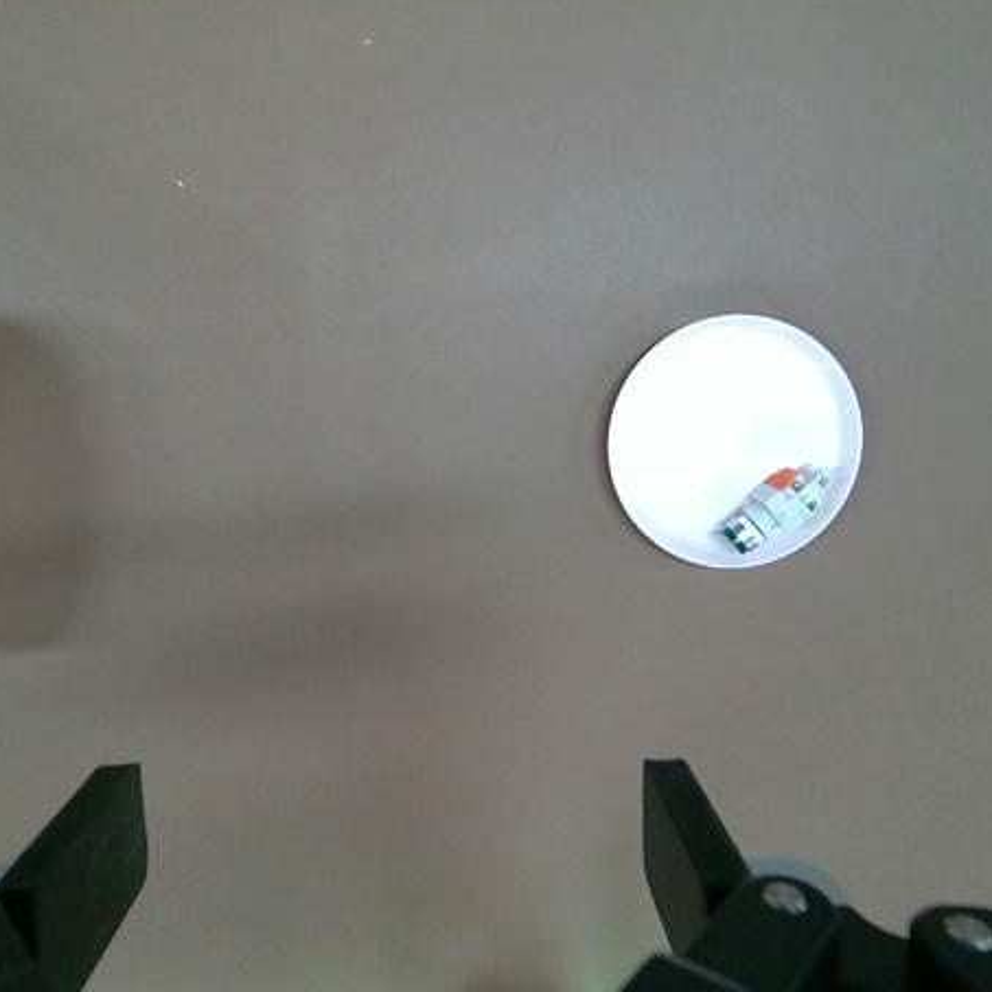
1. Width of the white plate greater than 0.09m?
yep
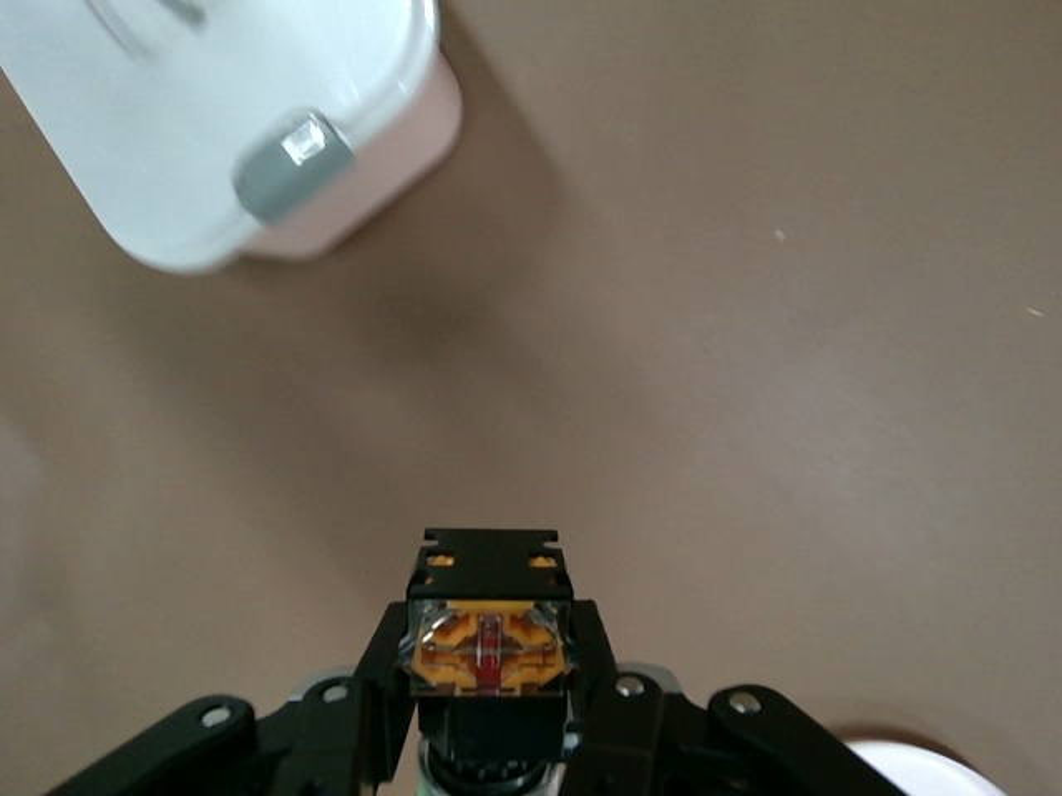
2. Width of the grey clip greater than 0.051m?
nope
